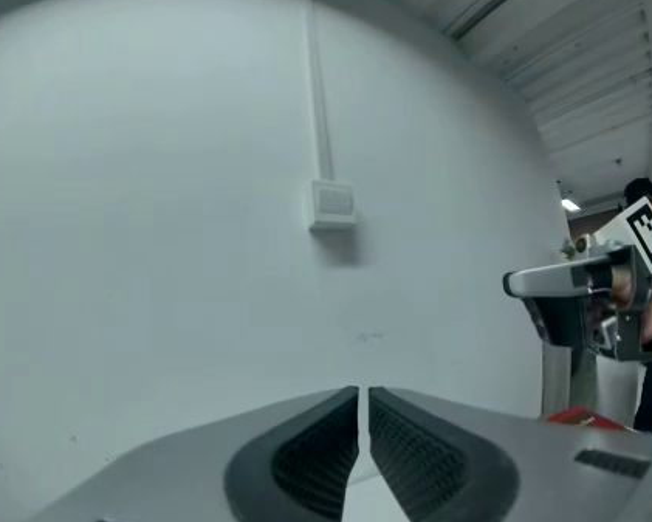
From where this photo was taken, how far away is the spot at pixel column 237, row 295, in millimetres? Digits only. 381
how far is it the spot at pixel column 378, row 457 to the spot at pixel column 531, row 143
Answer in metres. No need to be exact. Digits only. 2.01
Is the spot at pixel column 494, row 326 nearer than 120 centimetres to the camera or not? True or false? true
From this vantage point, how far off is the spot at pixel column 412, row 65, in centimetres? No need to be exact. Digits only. 73
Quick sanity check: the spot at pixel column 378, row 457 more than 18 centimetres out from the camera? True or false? false
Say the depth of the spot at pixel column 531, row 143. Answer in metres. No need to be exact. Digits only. 1.18
